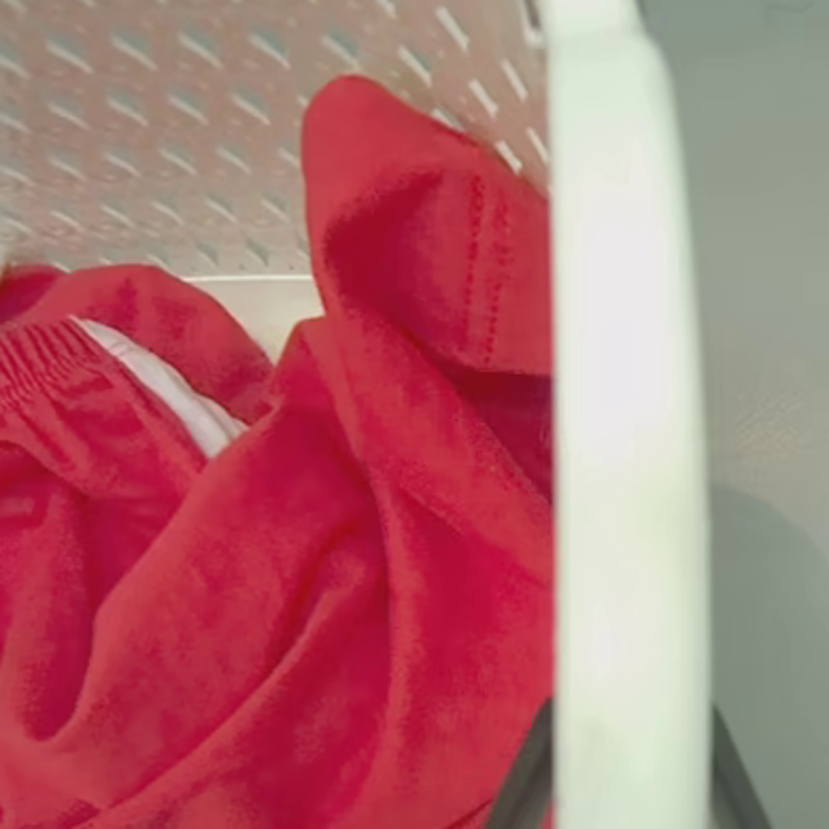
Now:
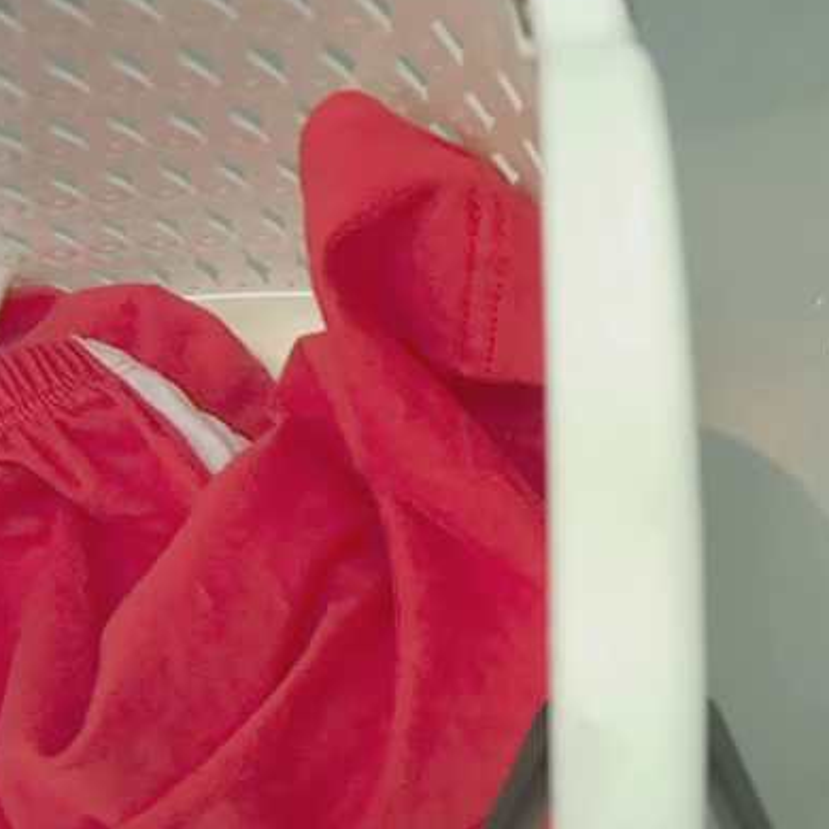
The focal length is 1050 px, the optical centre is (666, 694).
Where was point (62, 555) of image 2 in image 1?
moved
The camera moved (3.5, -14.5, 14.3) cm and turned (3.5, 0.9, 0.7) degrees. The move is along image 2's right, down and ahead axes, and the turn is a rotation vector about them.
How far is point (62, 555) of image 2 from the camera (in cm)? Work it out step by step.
Match in image 1: it moved, so can't triangulate
Estimated depth ~ 18.1 cm
